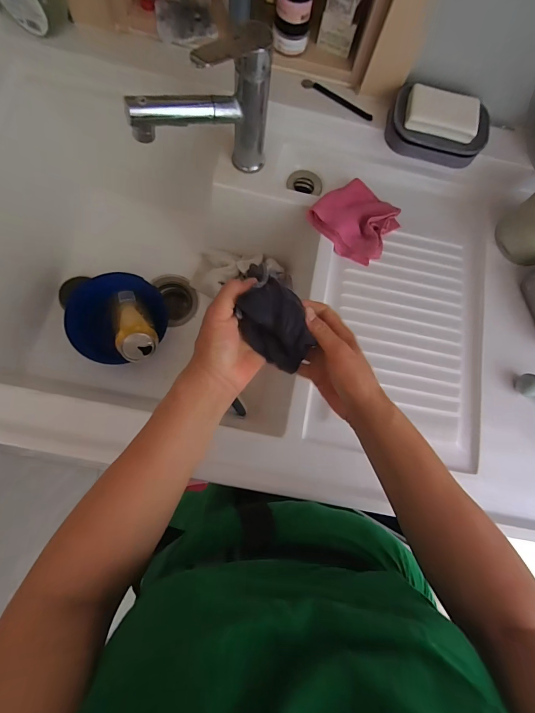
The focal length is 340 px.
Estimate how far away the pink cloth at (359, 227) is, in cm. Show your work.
Edges: (311, 207), (379, 258)
Real size ≈ 13.6 cm
Apparent size = sqrt((379 - 311)^2 + (258 - 207)^2) = 85 px
Distance = focal length * real size / apparent size = 340 * 13.6 / 85 = 54.4 cm
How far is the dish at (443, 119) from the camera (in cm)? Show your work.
Edges: (388, 113), (488, 138)
Real size ≈ 15.6 cm
Apparent size = sqrt((488 - 388)^2 + (138 - 113)^2) = 103 px
Distance = focal length * real size / apparent size = 340 * 15.6 / 103 = 51.5 cm
